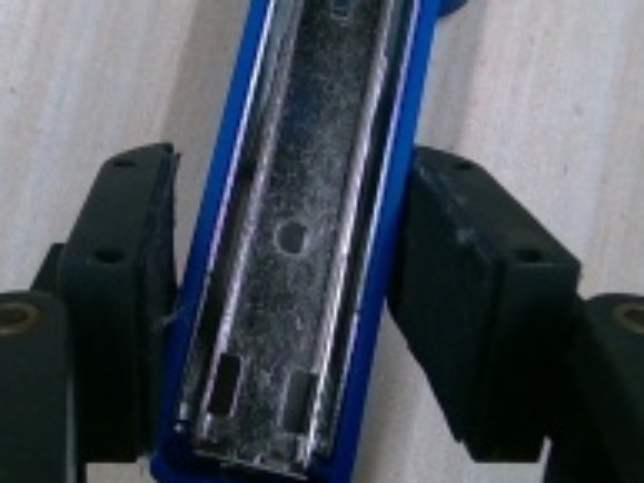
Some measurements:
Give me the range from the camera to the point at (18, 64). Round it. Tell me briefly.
Approximately 0.12 meters.
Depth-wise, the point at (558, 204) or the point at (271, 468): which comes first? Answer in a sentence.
That would be the point at (271, 468).
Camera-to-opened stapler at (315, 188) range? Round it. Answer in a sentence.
Its depth is about 0.09 meters.
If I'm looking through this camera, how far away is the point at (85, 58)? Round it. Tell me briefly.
Estimated at 0.13 meters.
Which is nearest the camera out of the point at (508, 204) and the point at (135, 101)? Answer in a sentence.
It looks like the point at (508, 204) is nearer.
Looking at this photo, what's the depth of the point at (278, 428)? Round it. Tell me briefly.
Maybe 0.09 meters.
